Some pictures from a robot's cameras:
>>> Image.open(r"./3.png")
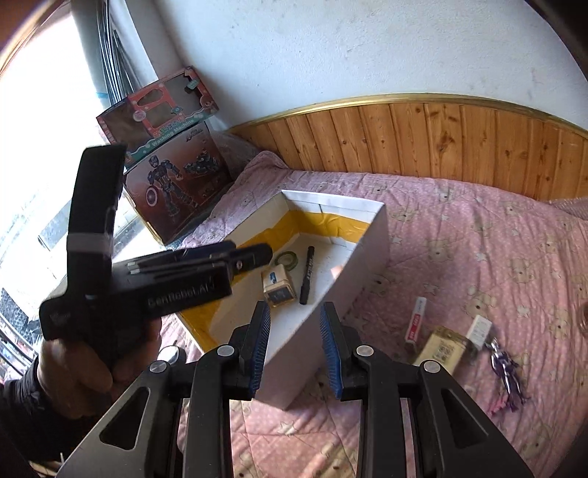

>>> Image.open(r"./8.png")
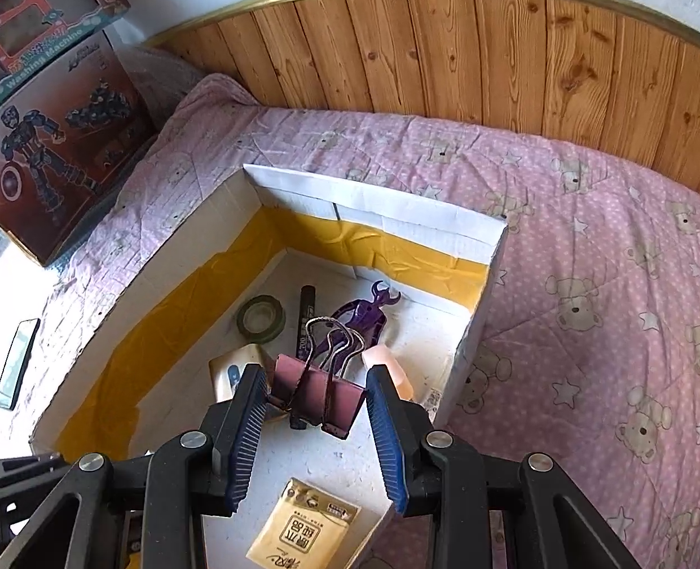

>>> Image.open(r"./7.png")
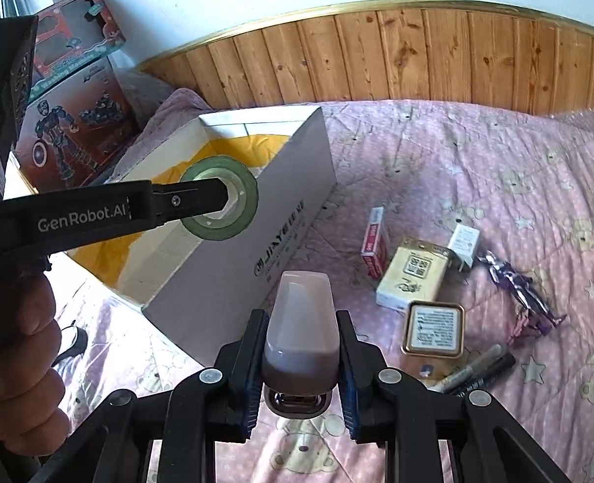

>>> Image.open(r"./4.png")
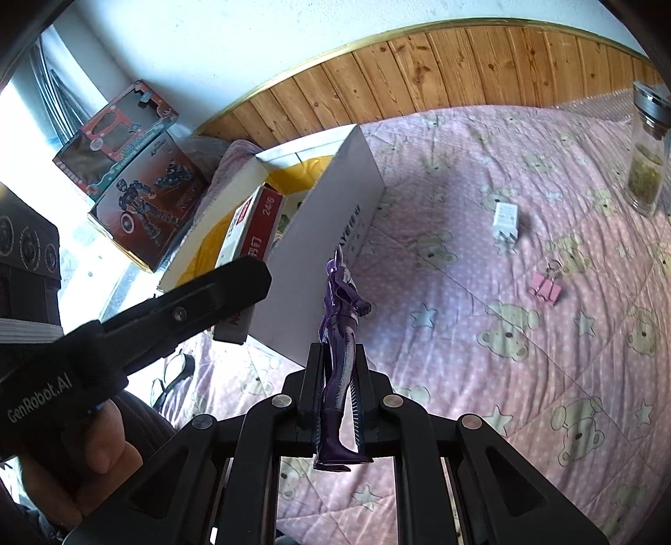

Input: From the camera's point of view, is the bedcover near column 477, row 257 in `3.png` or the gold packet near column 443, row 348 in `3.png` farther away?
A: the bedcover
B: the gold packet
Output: A
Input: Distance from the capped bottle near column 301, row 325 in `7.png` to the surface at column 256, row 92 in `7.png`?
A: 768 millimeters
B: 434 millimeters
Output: A
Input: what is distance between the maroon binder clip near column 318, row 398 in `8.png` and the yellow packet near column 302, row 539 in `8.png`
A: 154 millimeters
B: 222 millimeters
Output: A
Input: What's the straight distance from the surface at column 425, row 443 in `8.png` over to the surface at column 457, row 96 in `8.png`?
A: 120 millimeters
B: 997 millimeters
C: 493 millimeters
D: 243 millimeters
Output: C
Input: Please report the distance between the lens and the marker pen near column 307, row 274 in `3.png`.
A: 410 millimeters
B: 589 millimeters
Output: A
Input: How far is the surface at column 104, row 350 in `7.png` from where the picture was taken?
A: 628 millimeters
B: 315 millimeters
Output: B
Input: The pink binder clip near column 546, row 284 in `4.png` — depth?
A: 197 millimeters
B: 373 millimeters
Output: A
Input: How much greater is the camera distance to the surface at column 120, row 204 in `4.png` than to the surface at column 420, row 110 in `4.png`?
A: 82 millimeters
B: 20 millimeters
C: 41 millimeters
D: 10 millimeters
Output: A
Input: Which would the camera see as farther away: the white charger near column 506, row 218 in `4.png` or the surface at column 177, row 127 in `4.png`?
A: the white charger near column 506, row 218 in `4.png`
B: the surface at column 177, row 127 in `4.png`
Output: B
